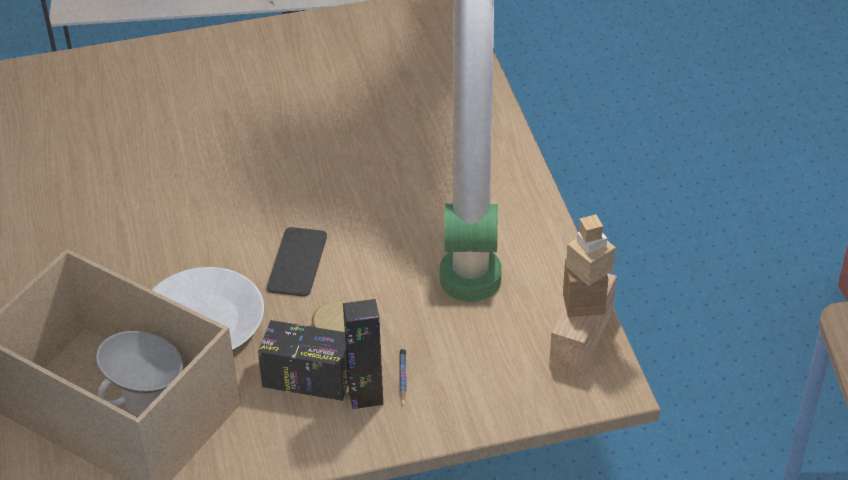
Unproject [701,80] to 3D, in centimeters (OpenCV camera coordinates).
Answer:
(66.6, -38.3, 387.2)

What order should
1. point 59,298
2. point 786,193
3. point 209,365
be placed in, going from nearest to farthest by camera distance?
point 209,365
point 59,298
point 786,193

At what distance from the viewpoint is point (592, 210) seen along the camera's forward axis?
11.674 feet

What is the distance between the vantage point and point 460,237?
8.018ft

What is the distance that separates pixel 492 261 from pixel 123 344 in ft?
1.956

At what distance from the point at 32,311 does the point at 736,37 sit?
7.213 feet

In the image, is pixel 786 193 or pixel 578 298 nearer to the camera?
pixel 578 298

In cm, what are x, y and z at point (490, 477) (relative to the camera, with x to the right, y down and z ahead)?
(12.6, 44.9, 304.7)

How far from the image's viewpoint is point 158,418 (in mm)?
2191

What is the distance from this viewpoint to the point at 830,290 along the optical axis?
133.01 inches

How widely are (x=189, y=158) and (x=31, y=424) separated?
0.617 m

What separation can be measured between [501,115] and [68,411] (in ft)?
3.228

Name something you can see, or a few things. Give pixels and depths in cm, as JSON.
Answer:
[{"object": "bowl", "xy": [139, 361], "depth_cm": 231.6}, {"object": "block", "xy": [579, 336], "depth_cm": 237.1}]

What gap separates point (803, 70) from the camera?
3.894 meters

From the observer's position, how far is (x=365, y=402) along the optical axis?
93.39 inches

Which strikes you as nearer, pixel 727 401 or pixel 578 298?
pixel 578 298

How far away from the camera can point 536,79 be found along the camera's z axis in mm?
3882

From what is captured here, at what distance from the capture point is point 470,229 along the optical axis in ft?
8.008
